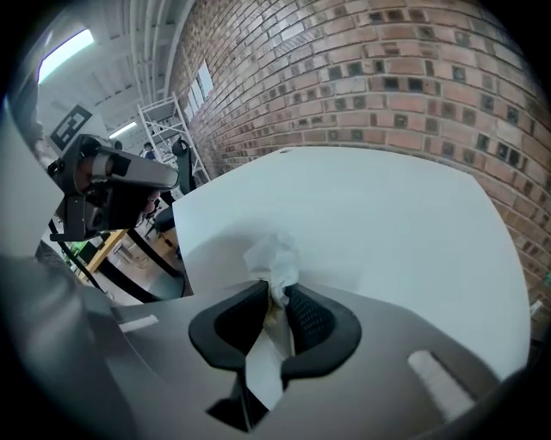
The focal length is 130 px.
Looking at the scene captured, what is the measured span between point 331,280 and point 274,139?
0.773m

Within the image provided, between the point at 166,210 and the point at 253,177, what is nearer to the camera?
the point at 253,177

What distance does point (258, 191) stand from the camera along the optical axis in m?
0.295

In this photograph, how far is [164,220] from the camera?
1.063 meters

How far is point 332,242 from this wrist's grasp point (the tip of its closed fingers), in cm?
8.9

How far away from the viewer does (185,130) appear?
1638mm

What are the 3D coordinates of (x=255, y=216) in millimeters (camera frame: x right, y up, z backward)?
(-37, 1, -223)

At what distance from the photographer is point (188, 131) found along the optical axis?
1.710 metres

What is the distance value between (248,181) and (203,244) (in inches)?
8.84

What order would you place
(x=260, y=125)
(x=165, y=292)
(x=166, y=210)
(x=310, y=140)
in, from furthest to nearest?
1. (x=166, y=210)
2. (x=165, y=292)
3. (x=260, y=125)
4. (x=310, y=140)

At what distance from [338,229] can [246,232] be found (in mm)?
133

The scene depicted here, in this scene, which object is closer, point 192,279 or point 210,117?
point 192,279

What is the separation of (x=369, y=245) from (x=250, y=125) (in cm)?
92.3

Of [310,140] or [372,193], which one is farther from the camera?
[310,140]

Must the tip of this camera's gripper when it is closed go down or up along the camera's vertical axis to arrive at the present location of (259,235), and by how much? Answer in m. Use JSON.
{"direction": "up", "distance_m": 0.026}

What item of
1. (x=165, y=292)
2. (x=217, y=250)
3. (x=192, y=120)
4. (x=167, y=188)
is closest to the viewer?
(x=167, y=188)

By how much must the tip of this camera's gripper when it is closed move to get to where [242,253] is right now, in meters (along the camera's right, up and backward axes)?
(-0.038, 0.005, -0.058)

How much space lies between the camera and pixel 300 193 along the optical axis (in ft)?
0.814

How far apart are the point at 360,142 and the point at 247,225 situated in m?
0.503

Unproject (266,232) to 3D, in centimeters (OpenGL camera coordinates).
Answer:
(-1.5, -2.3, -18.7)

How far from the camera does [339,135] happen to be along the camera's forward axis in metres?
0.436

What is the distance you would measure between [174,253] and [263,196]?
168.8 centimetres

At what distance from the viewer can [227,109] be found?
786mm

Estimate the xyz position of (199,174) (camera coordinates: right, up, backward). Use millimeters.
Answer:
(-1437, 786, -2149)

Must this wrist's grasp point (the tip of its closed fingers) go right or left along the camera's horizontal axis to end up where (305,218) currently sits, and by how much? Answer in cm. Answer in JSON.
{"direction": "right", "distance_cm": 5.0}

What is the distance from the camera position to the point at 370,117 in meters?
0.316

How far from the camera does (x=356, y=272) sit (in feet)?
0.372
